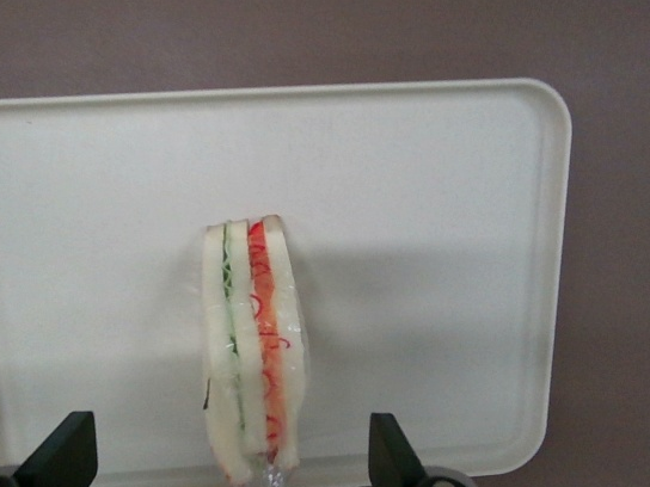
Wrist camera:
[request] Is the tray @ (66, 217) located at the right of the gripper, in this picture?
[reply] No.
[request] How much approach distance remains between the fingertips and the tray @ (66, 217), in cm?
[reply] 13.0
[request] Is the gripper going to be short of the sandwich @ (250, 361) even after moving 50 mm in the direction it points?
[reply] Yes.
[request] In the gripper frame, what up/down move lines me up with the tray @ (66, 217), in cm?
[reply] up by 6.4
